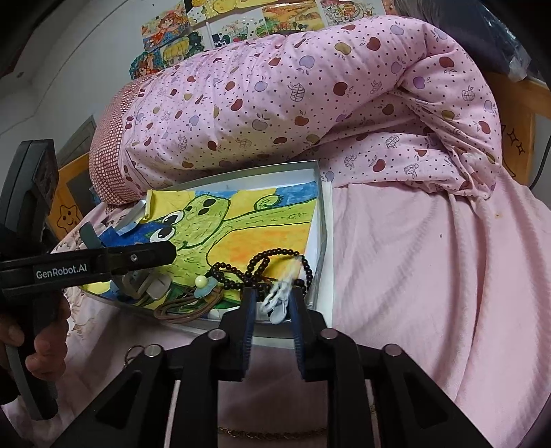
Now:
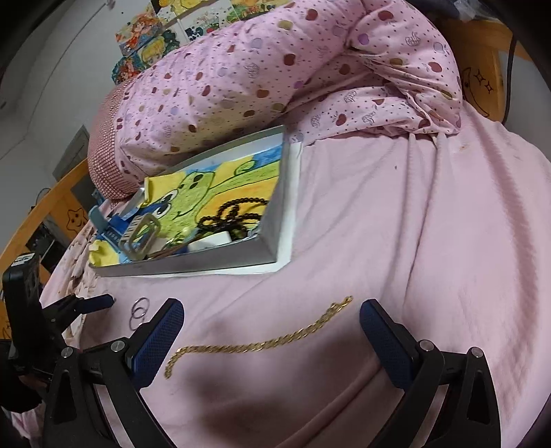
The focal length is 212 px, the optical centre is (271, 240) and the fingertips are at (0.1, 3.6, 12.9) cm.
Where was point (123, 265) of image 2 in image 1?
[116, 301]
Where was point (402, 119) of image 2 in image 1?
[446, 178]
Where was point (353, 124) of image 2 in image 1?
[393, 174]
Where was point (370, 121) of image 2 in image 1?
[412, 174]
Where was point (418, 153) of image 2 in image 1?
[463, 223]
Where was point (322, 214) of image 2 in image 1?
[365, 288]
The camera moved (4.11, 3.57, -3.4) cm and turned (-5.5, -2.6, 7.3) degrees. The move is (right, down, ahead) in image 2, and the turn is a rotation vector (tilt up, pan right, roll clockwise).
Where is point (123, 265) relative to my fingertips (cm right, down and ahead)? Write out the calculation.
Same point in image 1: (116, 301)
Lens distortion: too large to triangulate
Depth ≈ 22.0 cm
Right of the camera ≈ -18.8 cm
Down from the camera ≈ 3.3 cm
Offset = (right, down, depth) − fingertips = (-18.8, 3.3, 22.0) − (0.1, 3.6, 12.9) = (-18.9, -0.3, 9.1) cm
Is that point where the fingertips would close? no
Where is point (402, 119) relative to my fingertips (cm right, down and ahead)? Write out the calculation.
Same point in image 1: (446, 178)
Lens distortion: too large to triangulate
Depth ≈ 19.9 cm
Right of the camera ≈ 16.7 cm
Down from the camera ≈ -15.4 cm
Offset = (right, down, depth) − fingertips = (16.7, -15.4, 19.9) − (0.1, 3.6, 12.9) = (16.6, -19.0, 7.0) cm
Is that point where the fingertips would close? no
